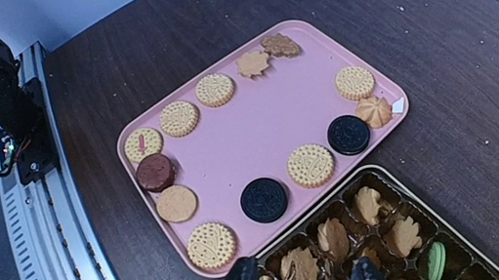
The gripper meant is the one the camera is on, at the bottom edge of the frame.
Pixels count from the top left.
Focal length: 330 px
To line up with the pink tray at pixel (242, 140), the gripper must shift left.
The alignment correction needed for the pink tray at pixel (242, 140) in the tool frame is 6.5 centimeters to the left and 10.7 centimeters down.
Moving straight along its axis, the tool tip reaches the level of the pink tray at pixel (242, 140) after 25.1 centimeters.
